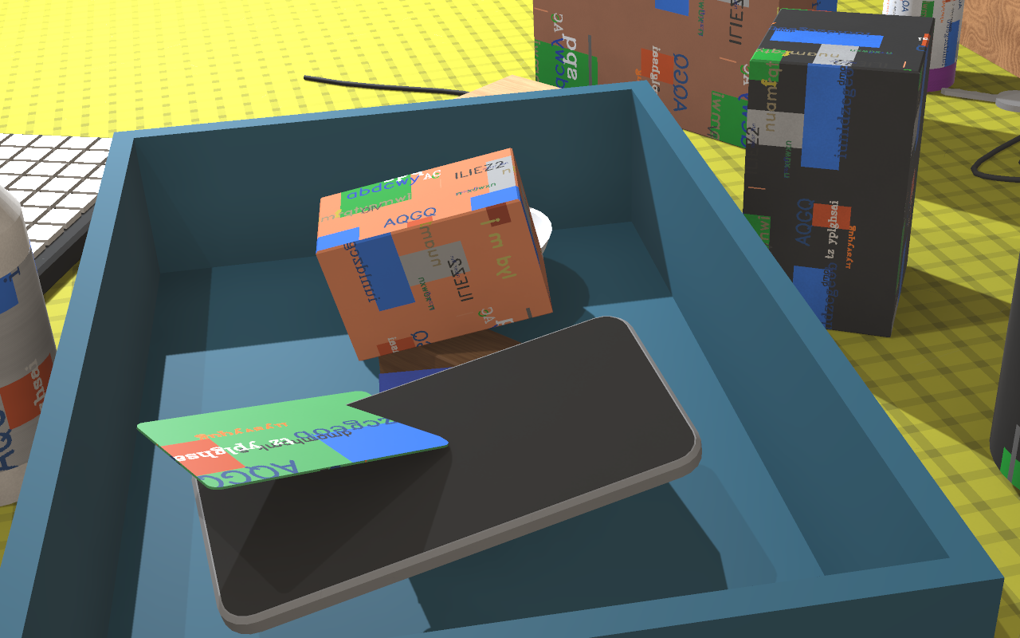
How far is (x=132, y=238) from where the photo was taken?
0.599 metres

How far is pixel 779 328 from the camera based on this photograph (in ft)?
1.561

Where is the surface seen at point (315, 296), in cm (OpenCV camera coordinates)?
(-9.3, -1.1, 64.6)

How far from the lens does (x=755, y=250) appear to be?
0.511m

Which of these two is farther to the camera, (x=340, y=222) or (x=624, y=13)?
(x=624, y=13)

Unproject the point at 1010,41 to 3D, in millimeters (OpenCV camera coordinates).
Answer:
(486, -270, 1316)

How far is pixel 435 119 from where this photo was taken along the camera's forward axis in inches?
25.84

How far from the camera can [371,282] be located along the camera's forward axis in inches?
20.53

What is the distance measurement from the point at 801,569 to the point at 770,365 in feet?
0.246

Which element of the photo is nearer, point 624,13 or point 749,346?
point 749,346

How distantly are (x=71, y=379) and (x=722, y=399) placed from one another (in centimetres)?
25.5

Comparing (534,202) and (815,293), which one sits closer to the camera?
(815,293)

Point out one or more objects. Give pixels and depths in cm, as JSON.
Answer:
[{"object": "box", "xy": [838, 156], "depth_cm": 56.2}, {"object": "card", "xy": [283, 439], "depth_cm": 43.0}]

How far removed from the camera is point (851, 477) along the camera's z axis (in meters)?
0.422

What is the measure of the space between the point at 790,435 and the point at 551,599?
103mm

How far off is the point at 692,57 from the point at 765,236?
22.5 centimetres

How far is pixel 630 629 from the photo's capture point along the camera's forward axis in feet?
1.107

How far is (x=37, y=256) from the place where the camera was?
0.671 metres
